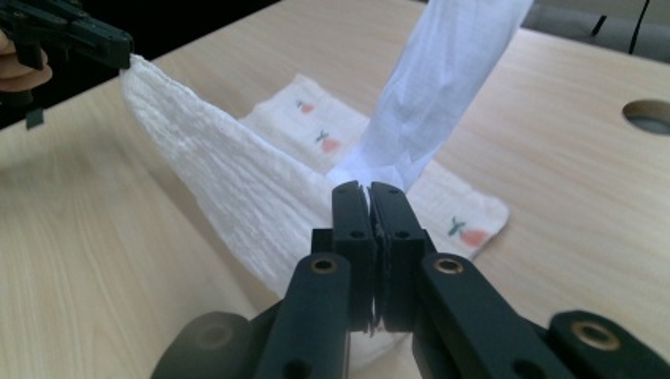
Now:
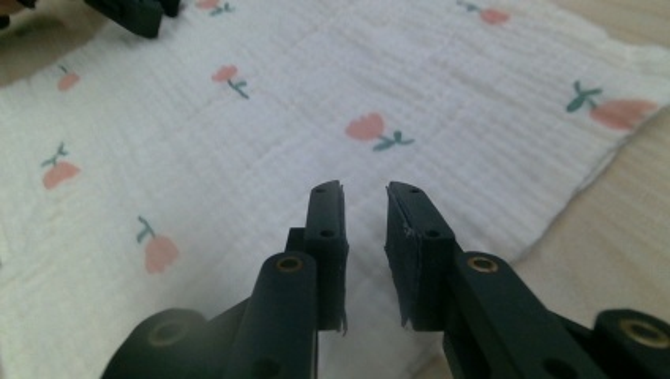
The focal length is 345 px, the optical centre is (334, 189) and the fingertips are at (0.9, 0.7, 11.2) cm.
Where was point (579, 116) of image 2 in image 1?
[454, 238]
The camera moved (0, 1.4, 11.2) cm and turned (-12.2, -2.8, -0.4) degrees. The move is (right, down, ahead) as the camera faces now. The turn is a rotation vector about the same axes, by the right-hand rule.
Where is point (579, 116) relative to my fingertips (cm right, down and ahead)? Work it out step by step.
Same point in image 1: (454, 238)
Lens distortion: small
Without the rotation = (454, 238) rotated by (12.2, 2.8, 0.4) degrees = (472, 165)
Parallax in x = 472 - 579 = -107 px
Pixels from centre = 472 - 334 = 138 px
Depth = (focal length × move right - pixels from centre × move ahead) / parallax = (345 × 0 - 138 × 11.2) / (-107) = (0 - 1545.6) / (-107) = -1545.6 / (-107) = 14.4 cm
Right of the camera = (x - centre x) × depth / focal length = (579 - 334) × 14.4 / 345 = 10.2 cm
Down from the camera = (y - centre y) × depth / focal length = (116 - 189) × 14.4 / 345 = -3.0 cm
From the fingertips = (right, down, depth) - fingertips = (10.2, -3.0, 14.4) - (0.9, 0.7, 11.2) = (9.3, -3.7, 3.2) cm
Between the fingers? no
